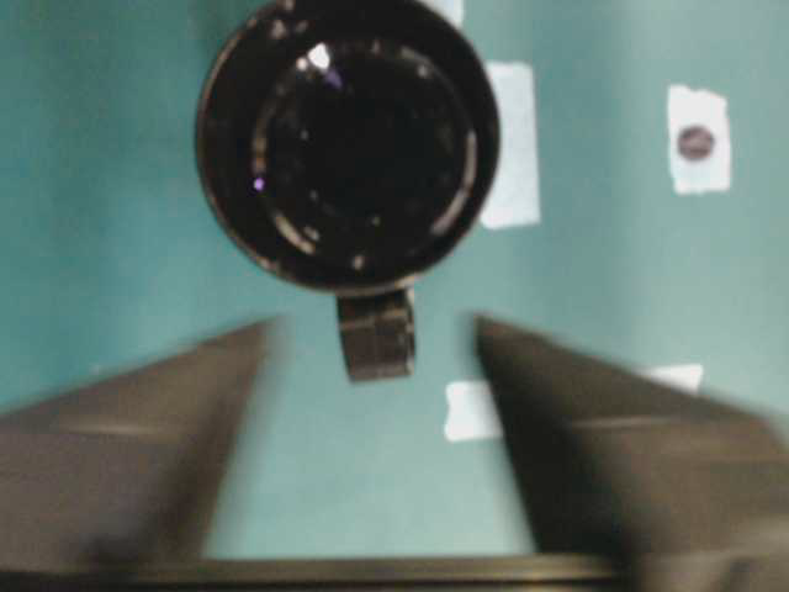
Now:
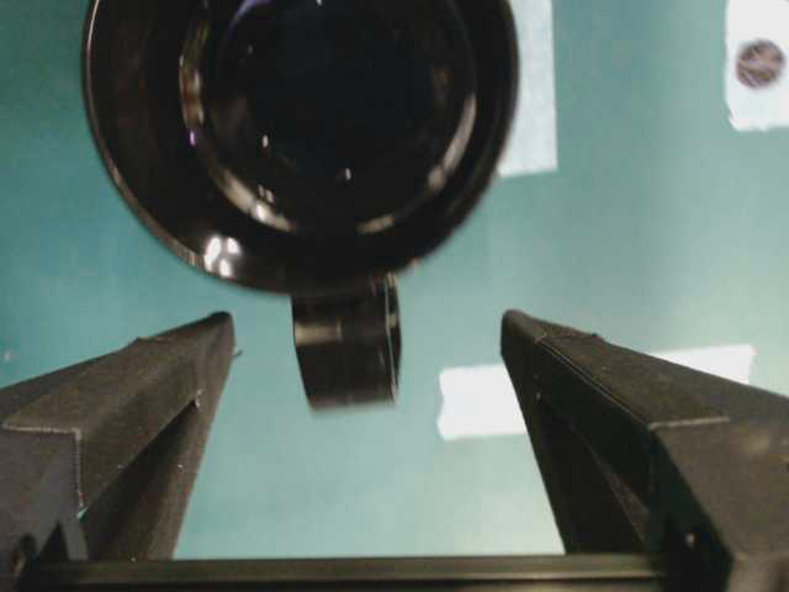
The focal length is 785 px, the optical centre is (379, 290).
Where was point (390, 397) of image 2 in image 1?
[407, 374]
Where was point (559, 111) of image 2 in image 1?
[540, 177]
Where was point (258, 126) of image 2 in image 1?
[308, 184]
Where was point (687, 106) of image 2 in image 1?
[640, 175]
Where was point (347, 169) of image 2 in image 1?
[375, 217]
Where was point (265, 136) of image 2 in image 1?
[314, 191]
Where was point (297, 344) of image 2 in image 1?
[341, 332]
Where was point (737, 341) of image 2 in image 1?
[688, 363]
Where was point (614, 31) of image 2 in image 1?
[582, 118]
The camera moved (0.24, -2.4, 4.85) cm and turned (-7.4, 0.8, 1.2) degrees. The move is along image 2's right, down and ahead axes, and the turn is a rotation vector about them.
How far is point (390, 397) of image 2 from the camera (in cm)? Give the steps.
In image 1: (407, 374)
Lens distortion: small
Corrected for the turn = (407, 374) rotated by (7.4, -0.8, -1.2) degrees = (397, 272)
Parallax in y = 272 - 397 = -125 px
Pixels from centre = 272 - 290 = -18 px
Depth = (focal length * move down - pixels from centre * move ahead) / parallax = (785 * (-2.4) - (-18) * 4.85) / (-125) = (-1884 - (-87.3)) / (-125) = -1796.7 / (-125) = 14.4 cm
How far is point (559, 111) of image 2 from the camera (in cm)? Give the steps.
In image 1: (540, 177)
Lens distortion: small
Corrected for the turn = (540, 177) rotated by (7.4, -0.8, -1.2) degrees = (529, 68)
Parallax in y = 68 - 111 = -43 px
Pixels from centre = 68 - 290 = -222 px
Depth = (focal length * move down - pixels from centre * move ahead) / parallax = (785 * (-2.4) - (-222) * 4.85) / (-43) = (-1884 - (-1076.7)) / (-43) = -807.3 / (-43) = 18.8 cm
